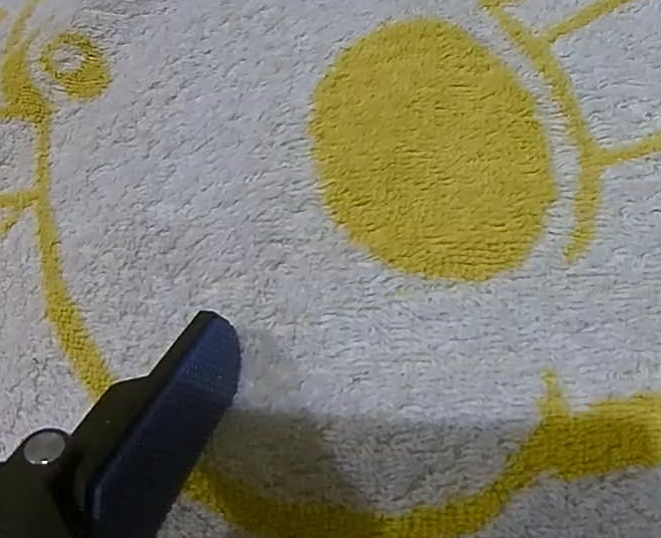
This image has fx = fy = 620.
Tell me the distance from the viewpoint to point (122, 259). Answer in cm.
approximately 14.0 centimetres

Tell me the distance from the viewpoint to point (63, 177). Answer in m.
approximately 0.157 metres

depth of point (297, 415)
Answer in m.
approximately 0.115 metres

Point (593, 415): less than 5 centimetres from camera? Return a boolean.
false

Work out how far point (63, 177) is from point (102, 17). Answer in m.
approximately 0.060 metres

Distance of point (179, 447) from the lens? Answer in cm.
approximately 9.8 centimetres

